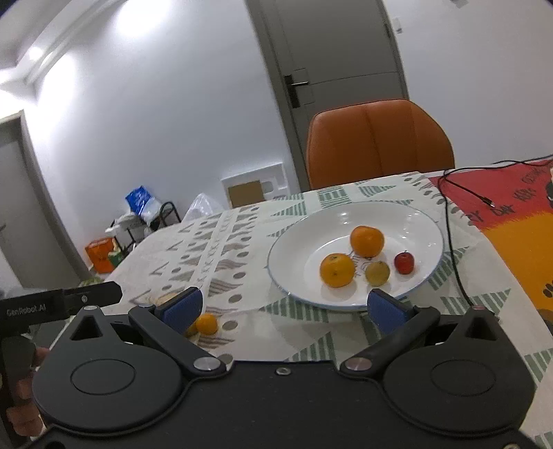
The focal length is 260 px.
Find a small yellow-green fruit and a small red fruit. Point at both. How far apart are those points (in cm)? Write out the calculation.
Small yellow-green fruit: pixel (377, 273), depth ≈ 25.9 cm
Small red fruit: pixel (404, 263), depth ≈ 25.5 cm
Offset across the image ≈ 3.2 cm
Depth offset = 25.9 − 25.5 = 0.4 cm
Total distance = √(offset across the image² + depth offset²) = √(3.2² + 0.4²) = 3.2 cm
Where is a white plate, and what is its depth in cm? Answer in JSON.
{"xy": [422, 228], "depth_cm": 28.4}
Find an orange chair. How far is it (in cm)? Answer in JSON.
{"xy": [377, 145], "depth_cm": 75.5}
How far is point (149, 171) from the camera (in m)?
1.840
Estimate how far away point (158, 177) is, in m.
1.864
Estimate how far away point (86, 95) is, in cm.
152.7
